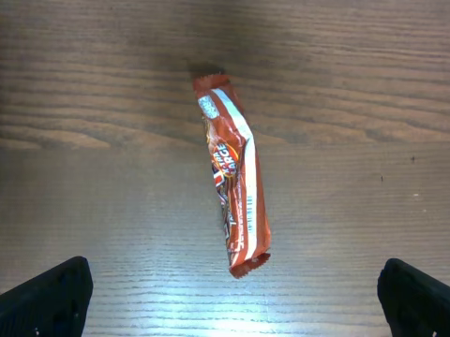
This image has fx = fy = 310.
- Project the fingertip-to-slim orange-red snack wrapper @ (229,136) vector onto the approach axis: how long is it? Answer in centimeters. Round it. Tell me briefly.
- 17 cm from the fingertips.
